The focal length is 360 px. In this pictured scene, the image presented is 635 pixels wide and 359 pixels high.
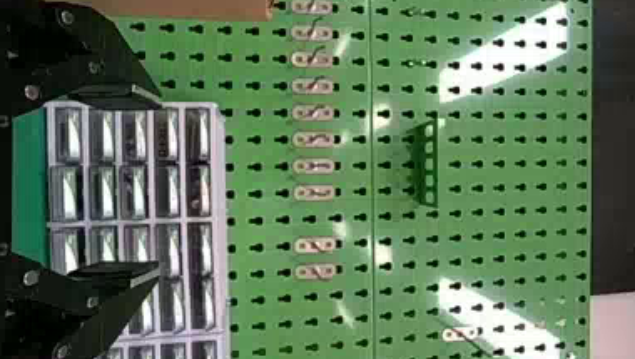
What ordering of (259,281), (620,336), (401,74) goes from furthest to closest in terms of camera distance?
(620,336)
(401,74)
(259,281)

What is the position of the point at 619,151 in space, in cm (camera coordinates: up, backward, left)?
(14.9, -188.3, -157.7)

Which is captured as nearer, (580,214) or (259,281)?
(259,281)

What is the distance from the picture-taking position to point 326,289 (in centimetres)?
71.4

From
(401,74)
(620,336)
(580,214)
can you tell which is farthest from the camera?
(620,336)

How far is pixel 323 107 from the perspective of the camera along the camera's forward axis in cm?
72.3

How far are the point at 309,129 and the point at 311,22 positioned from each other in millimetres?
215

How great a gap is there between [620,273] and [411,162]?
192.7 centimetres

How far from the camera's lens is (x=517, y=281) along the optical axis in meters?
0.792

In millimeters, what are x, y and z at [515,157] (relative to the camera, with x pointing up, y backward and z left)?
(47, -785, -430)

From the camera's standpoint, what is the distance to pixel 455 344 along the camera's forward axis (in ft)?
2.478

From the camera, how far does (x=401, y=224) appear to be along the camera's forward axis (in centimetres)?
74.1

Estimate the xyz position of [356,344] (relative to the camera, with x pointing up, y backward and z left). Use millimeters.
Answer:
(-335, -723, -79)

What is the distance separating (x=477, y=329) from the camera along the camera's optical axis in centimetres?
76.4

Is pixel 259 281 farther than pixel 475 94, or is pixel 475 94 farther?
pixel 475 94

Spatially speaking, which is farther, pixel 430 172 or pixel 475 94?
pixel 475 94

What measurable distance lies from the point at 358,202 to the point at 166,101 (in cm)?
41.9

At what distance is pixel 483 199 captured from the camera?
771 mm

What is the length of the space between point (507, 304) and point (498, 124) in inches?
15.41

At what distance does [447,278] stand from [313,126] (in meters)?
0.422

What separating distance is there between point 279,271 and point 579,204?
0.679m

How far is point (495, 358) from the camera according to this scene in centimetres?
76.9

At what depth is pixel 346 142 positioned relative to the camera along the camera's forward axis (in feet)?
2.394
